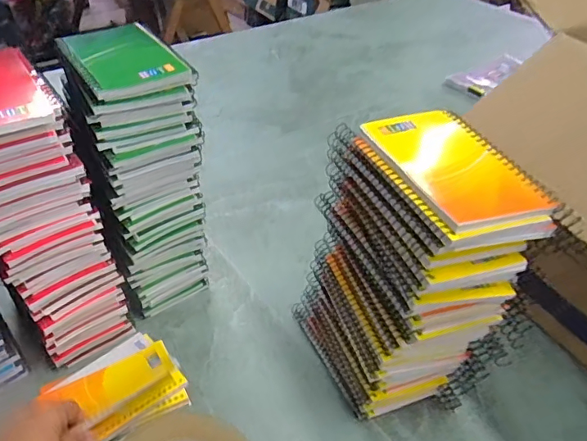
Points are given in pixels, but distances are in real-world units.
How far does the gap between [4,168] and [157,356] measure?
0.755ft

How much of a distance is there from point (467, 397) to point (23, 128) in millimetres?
482

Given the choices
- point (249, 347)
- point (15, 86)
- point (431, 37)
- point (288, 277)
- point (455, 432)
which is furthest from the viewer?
point (431, 37)

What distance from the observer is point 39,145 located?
364 millimetres

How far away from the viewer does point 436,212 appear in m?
0.33

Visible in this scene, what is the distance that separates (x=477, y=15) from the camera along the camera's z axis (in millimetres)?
1235

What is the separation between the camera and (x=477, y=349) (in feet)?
1.43

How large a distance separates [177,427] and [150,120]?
0.865ft

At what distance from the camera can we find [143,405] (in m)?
0.45

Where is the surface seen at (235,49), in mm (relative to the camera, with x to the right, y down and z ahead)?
(-151, -433, 1256)

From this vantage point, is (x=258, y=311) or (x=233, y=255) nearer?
(x=258, y=311)

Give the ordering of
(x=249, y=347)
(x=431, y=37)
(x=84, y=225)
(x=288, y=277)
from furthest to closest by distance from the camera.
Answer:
(x=431, y=37) → (x=288, y=277) → (x=249, y=347) → (x=84, y=225)

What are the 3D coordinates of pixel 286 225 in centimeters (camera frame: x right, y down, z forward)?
(-1.1, 0.7, 69.5)

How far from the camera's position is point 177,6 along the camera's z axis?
2251mm

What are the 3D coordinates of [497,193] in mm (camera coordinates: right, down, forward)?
(135, -18, 340)

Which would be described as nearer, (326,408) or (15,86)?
(15,86)

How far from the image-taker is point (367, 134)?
1.276ft

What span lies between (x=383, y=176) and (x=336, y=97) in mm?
669

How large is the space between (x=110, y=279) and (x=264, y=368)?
0.19m

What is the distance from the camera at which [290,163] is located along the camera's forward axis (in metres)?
0.81

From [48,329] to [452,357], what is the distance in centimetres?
38.2

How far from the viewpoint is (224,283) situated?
0.60m

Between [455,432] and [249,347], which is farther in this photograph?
[249,347]
